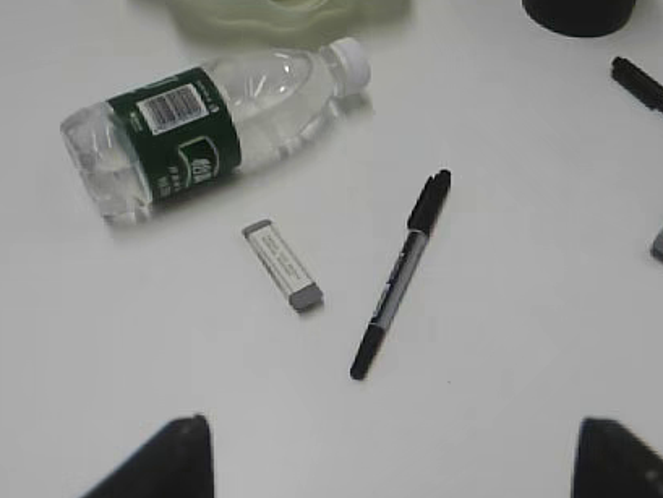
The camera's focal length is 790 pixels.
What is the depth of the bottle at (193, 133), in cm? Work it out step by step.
True size ≈ 17.3 cm
Endpoints: (81, 175), (368, 68)
Size in pixels = √((368 - 81)² + (175 - 68)²) = 306 px
Depth = focal length × true size / size in pixels = 790 × 17.3 / 306 = 44.7 cm
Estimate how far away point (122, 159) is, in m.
0.411
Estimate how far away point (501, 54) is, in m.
0.529
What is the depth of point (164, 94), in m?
0.417
